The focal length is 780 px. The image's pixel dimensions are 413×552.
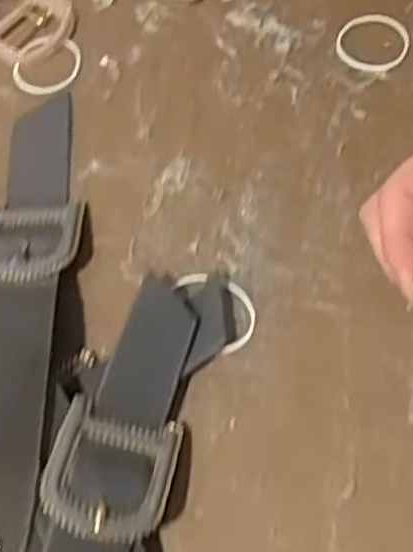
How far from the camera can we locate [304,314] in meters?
0.366

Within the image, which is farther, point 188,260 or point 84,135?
point 84,135

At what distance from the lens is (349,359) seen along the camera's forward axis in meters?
0.352

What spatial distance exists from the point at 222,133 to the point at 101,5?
12.0 centimetres

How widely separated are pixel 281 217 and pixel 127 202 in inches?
3.07

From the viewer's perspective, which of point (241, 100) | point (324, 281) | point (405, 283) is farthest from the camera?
point (241, 100)

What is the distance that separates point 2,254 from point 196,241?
90 mm

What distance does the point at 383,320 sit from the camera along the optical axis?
35.7 centimetres

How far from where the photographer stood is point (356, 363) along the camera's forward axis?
35.2 cm

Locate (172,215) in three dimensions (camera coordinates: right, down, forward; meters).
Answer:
(-0.017, -0.030, 0.393)

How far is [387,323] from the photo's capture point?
356mm

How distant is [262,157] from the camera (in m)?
0.403

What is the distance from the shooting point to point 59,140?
42.2cm

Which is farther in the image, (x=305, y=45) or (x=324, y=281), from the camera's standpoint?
(x=305, y=45)

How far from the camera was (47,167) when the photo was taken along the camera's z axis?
1.359 feet

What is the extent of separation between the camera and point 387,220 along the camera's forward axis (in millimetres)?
301

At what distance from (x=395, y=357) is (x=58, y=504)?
0.488ft

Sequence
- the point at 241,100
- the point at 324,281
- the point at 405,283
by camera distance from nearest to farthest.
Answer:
the point at 405,283 → the point at 324,281 → the point at 241,100

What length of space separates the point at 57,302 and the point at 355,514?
0.161 meters

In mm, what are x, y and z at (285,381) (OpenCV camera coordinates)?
(35, 45, 353)

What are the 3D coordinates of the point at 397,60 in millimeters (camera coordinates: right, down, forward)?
(105, -118, 413)

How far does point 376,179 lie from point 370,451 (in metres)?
0.133
